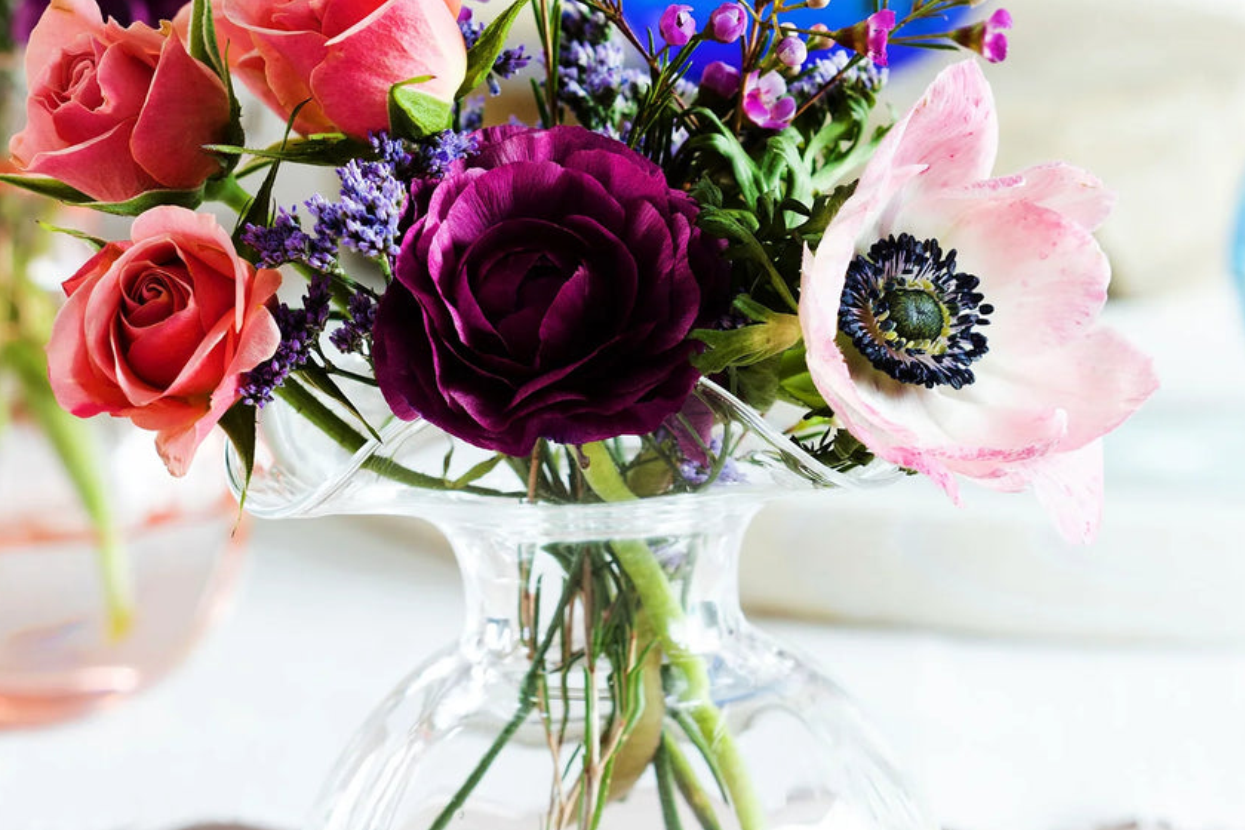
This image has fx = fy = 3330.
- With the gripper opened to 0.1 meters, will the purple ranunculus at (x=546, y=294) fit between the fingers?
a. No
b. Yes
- b.
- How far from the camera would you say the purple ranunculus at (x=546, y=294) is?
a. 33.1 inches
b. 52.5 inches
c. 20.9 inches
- c.
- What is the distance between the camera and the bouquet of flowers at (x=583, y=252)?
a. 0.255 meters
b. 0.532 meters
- b.
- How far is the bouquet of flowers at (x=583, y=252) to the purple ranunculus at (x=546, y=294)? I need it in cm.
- 0.9 centimeters
